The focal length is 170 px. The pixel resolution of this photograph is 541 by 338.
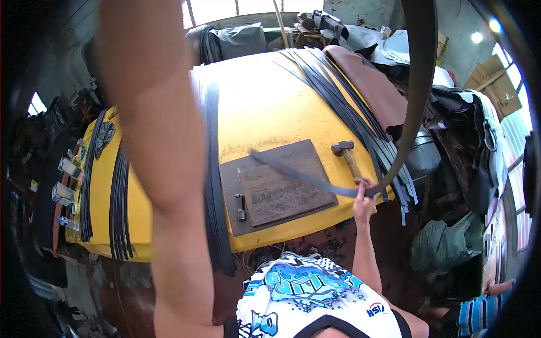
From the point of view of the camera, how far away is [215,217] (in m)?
0.60

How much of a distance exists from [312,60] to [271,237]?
3.887ft

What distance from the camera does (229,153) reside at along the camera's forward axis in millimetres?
727

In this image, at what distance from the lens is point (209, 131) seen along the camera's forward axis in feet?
2.52

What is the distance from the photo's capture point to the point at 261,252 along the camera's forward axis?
4.115ft

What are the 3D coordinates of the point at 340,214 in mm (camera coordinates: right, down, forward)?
(255, 154, 610)

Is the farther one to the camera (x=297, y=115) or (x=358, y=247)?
(x=297, y=115)

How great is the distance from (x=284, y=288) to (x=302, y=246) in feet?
3.73

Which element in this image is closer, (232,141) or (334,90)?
(232,141)

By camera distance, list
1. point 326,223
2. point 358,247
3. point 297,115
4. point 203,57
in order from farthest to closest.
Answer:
point 203,57, point 297,115, point 326,223, point 358,247

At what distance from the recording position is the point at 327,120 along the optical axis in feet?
2.60

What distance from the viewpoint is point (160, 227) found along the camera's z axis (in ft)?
0.46

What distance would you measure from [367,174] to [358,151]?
0.12 m

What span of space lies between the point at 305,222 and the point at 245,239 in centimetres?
22.6

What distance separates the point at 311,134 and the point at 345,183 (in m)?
0.27

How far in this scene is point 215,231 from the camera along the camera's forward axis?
0.57 m

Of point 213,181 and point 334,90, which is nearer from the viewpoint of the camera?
point 213,181

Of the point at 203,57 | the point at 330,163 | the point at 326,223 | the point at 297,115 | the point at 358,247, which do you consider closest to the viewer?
the point at 358,247

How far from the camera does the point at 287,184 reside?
634mm

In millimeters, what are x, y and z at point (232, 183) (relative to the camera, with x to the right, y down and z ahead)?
(-156, 40, 655)

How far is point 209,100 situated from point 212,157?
38.8cm

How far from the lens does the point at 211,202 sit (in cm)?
62.6

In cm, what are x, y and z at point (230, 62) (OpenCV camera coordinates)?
(-31.5, -81.8, 106.1)
